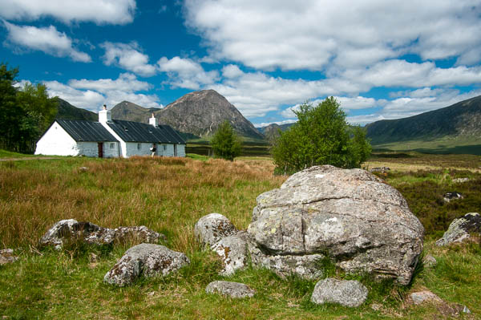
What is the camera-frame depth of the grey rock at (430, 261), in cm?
579.7
